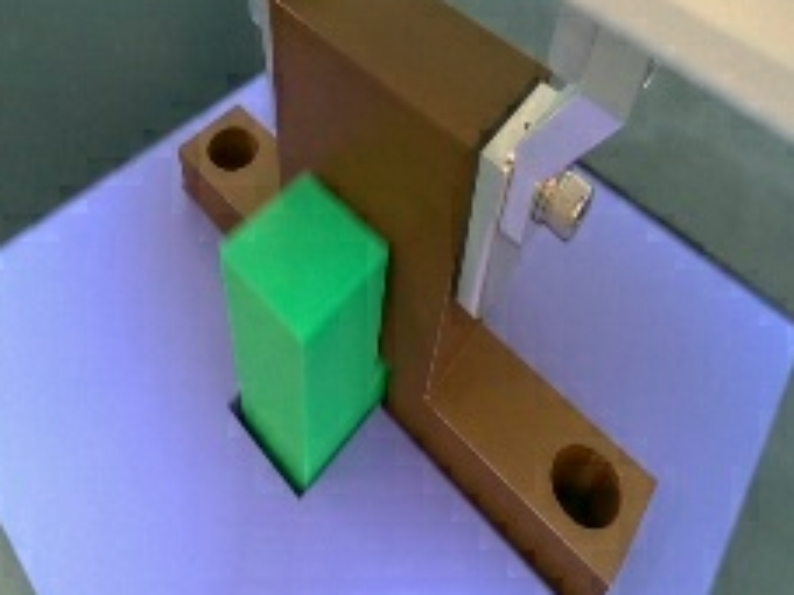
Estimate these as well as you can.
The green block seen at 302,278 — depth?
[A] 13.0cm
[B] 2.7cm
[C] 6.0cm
A
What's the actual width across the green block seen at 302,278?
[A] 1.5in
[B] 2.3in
A
